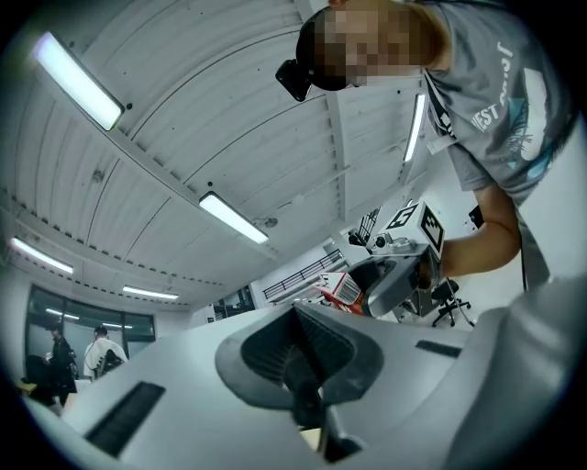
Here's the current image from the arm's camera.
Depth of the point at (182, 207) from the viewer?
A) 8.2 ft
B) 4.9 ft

B

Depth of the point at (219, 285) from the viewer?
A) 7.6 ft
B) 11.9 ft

B

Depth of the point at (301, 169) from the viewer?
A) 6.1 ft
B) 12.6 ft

A

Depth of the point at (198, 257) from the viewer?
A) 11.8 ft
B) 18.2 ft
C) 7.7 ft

C

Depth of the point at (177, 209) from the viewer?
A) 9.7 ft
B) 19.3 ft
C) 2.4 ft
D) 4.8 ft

D

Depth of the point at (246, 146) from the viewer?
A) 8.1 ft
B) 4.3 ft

B

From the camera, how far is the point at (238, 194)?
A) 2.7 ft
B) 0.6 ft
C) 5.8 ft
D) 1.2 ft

C

